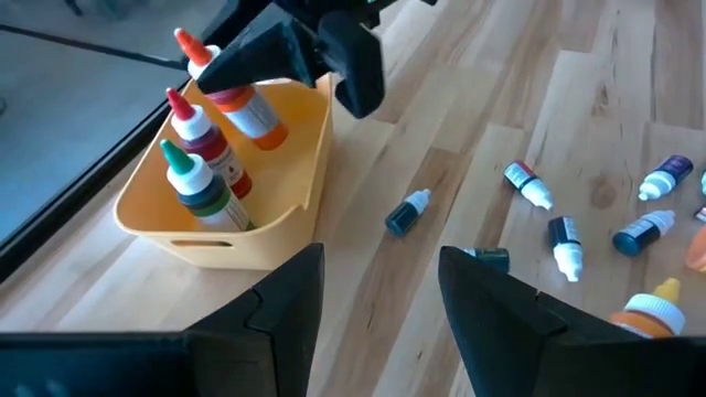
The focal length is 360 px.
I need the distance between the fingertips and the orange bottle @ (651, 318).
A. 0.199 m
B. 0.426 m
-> A
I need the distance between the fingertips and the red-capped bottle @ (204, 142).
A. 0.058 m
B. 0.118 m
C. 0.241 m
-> C
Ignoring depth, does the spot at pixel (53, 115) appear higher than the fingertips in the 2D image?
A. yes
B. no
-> A
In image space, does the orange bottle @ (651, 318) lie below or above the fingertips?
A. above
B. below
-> B
